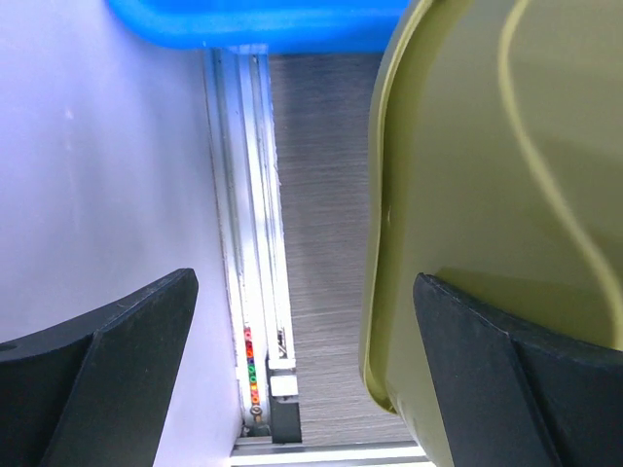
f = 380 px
Depth to pixel (551, 67), please. (Unit: centimetres) A rough figure will do. Digits only.
10
Is pixel (473, 442) out past 20 centimeters from the camera?
No.
Any idea how far pixel (271, 298) is from pixel (527, 61)? (Unit: centimetres) A rough figure will do. Digits only.
30
Please tell me whether pixel (70, 241) or pixel (433, 222) is farther from the camera.
pixel (70, 241)
